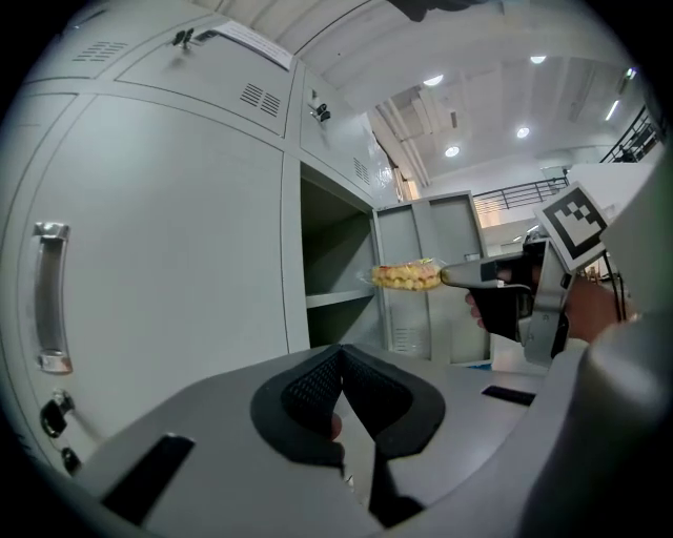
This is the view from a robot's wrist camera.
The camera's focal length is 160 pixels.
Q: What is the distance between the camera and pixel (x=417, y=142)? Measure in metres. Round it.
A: 3.46 metres
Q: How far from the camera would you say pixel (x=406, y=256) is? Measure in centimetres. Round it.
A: 37 centimetres
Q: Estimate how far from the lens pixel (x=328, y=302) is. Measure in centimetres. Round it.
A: 29 centimetres
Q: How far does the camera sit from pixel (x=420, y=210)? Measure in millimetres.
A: 346 millimetres
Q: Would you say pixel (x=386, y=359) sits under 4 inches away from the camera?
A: yes
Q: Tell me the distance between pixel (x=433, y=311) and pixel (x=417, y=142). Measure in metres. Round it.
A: 5.20 metres
